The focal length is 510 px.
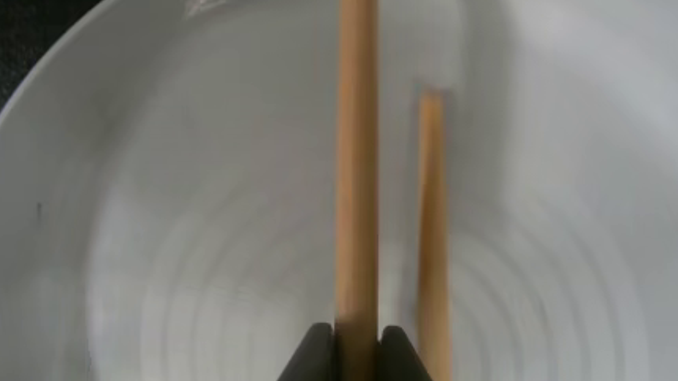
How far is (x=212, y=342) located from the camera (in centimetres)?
12.6

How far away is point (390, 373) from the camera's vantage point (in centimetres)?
7.3

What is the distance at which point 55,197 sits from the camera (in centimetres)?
11.7

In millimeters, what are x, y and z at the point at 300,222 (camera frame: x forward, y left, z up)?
(120, 9, -7)

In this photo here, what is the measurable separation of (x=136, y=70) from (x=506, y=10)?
0.080 m

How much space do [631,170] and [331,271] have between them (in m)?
0.069

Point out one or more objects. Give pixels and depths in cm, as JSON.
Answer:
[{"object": "pale round plate", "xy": [131, 197], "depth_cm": 12.3}]

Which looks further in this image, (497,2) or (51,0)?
(51,0)

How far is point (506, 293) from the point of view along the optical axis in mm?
116

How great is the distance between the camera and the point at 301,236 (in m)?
0.120

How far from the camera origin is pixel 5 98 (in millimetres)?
127

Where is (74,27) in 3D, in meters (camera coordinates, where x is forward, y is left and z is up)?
(0.101, 0.053, 0.033)

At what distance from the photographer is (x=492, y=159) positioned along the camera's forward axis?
0.367 ft

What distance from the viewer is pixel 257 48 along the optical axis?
112 mm

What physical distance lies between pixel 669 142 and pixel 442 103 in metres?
0.047

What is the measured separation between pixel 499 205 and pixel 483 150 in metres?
0.013

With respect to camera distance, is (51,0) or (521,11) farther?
(51,0)

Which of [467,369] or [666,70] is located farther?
[467,369]
